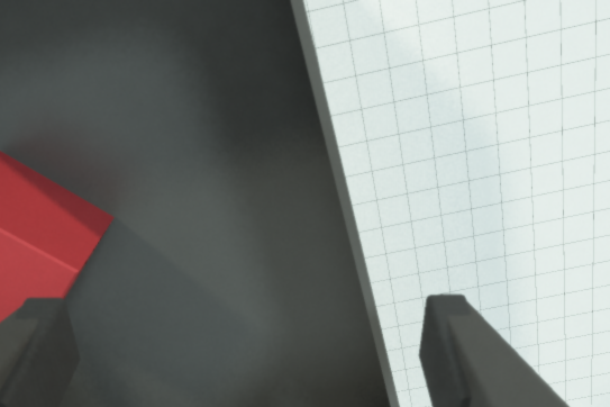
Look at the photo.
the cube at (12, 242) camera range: 14.7 centimeters
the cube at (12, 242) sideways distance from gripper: left 5.9 centimeters
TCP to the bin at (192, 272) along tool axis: 6.5 centimeters
